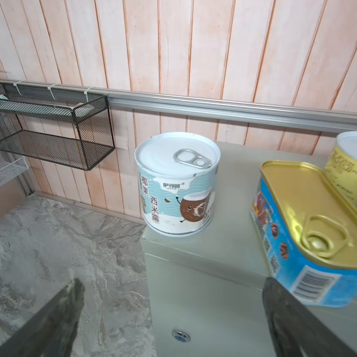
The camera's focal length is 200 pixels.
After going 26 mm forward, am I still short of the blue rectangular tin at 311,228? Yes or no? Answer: Yes.
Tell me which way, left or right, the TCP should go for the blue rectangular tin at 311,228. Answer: Right.
